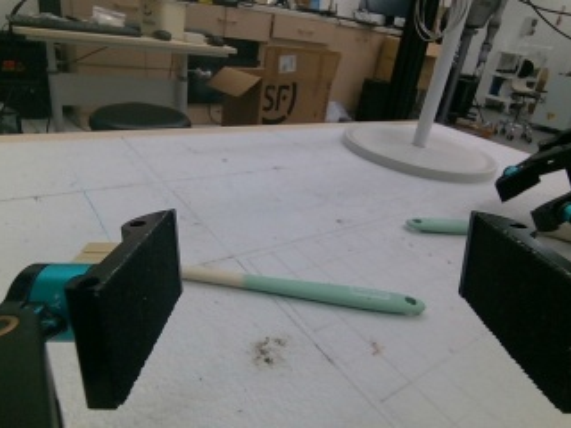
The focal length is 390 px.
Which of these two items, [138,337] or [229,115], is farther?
[229,115]

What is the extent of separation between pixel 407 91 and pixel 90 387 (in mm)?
1637

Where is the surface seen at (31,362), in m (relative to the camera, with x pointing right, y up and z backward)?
(-0.034, -0.020, -0.052)

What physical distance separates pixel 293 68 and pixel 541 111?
3983 mm

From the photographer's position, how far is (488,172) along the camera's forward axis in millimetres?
471

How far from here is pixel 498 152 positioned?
625mm

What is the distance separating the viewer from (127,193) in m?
0.311

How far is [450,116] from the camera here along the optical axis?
11.587 feet

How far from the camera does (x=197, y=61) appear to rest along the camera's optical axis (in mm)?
1998

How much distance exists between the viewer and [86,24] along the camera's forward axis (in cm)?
150.1

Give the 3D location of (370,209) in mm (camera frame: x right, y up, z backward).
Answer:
(76, 4, -348)

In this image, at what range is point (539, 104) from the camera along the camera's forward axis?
447.9cm

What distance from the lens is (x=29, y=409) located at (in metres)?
0.045

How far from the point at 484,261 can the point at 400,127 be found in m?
0.575

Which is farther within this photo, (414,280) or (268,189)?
(268,189)

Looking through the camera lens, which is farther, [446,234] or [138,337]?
[446,234]

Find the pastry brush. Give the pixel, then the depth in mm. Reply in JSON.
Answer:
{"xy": [298, 291], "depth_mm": 222}

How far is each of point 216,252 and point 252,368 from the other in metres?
0.096
